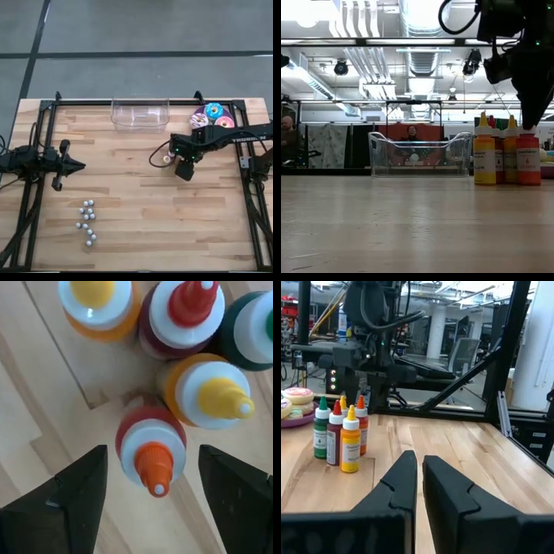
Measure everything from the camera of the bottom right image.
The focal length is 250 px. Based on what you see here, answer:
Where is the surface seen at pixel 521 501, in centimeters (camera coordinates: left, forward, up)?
(-17.5, 42.4, -14.1)

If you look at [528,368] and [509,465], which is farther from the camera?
[528,368]

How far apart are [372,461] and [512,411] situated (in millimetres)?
704

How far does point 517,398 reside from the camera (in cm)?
404.0

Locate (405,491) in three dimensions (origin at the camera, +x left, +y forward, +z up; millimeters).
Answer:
(3, 69, -21)

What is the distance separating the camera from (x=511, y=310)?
2.440 ft

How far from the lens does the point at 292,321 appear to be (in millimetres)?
4350

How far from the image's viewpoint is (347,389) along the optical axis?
1.569ft

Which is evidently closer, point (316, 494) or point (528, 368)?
point (316, 494)

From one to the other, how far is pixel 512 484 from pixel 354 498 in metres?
0.296

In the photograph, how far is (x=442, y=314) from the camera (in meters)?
4.462

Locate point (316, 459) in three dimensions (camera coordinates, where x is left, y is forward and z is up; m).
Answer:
(0.193, 0.458, -0.081)

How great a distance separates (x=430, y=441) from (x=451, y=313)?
4325 millimetres

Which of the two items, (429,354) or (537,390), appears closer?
(537,390)

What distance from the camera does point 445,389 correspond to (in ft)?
2.628

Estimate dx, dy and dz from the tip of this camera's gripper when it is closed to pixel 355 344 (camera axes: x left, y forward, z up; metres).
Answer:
(0.114, 0.326, 0.152)

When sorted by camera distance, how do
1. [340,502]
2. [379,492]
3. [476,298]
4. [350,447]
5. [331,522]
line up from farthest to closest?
[476,298] → [350,447] → [340,502] → [379,492] → [331,522]

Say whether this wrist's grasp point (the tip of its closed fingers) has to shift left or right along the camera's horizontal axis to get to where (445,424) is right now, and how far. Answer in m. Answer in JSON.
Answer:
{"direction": "right", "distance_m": 0.080}

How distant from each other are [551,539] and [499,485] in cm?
45.9

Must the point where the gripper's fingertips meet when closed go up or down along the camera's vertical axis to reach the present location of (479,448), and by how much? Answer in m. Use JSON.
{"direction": "down", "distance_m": 0.057}

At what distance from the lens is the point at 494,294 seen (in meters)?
4.338

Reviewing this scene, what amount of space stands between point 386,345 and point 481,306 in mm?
4436

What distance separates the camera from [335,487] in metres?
0.386

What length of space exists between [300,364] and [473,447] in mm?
812

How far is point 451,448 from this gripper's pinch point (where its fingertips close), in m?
0.490

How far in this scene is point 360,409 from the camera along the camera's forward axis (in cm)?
42.6

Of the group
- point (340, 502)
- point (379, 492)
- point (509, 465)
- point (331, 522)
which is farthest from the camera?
point (509, 465)
